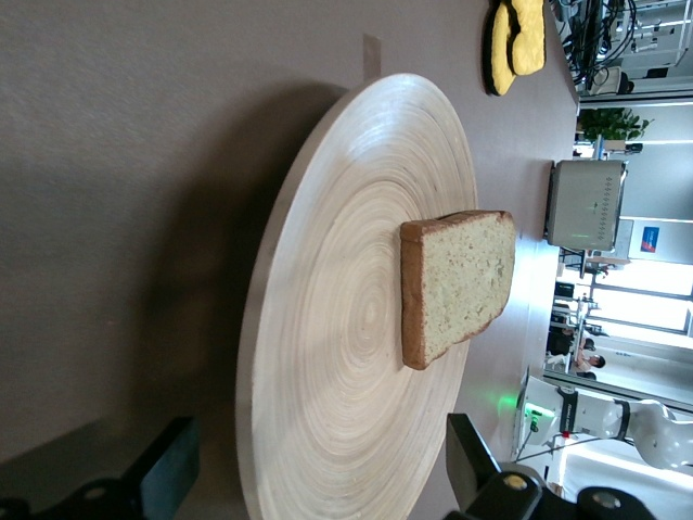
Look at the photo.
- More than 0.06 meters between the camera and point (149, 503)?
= Yep
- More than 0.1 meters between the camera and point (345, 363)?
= Yep
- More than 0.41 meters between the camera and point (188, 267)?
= Nope
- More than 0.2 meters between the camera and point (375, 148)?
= Yep
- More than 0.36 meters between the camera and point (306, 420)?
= Nope
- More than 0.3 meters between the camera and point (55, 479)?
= Nope
